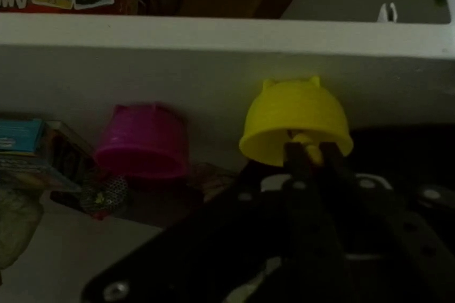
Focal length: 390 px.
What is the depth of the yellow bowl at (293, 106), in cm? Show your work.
Physical size: about 5.3 cm
Edges: (244, 125), (346, 118)
Size in the image = sqrt((346 - 244)^2 + (125 - 118)^2) = 102 px
Distance = focal length * physical size / size in the image = 390 * 5.3 / 102 = 20.3 cm
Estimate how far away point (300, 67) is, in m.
0.203
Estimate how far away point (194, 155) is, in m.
0.323
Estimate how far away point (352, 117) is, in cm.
24.9
